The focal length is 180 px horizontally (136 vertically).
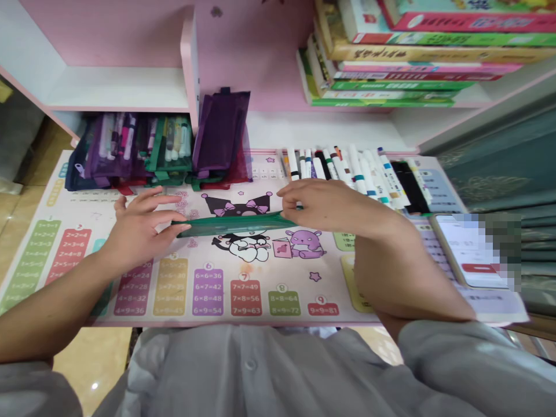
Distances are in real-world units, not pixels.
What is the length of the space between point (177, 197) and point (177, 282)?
7.10 inches

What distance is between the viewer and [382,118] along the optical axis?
56.5 centimetres

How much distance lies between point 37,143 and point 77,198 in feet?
4.195

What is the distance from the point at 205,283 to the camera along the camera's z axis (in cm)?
26.6

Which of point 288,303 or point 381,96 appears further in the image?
point 381,96

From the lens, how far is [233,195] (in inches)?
13.57

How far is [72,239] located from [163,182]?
20.5 cm

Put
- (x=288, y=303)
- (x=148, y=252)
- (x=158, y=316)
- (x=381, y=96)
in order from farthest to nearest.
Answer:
(x=381, y=96)
(x=288, y=303)
(x=158, y=316)
(x=148, y=252)

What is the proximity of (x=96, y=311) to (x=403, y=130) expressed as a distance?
2.592 feet

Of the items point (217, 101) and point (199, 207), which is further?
point (217, 101)

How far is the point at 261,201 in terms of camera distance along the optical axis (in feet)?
1.180

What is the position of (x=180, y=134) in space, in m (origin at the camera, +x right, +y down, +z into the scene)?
(-0.174, -0.187, 0.297)

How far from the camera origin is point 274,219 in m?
0.281

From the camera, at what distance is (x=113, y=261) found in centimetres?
14.8

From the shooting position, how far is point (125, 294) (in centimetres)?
21.4

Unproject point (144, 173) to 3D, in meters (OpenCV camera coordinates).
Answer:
(-0.236, -0.087, 0.272)

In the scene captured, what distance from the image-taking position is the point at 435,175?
52.6 centimetres

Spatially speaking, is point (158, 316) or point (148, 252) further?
point (158, 316)

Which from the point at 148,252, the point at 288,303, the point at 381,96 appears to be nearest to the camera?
the point at 148,252

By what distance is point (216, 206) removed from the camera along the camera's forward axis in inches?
12.73

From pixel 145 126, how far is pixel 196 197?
21.6 centimetres

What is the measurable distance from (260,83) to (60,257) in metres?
0.611

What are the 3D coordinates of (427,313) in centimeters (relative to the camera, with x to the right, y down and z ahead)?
(15.3, 15.3, 26.7)
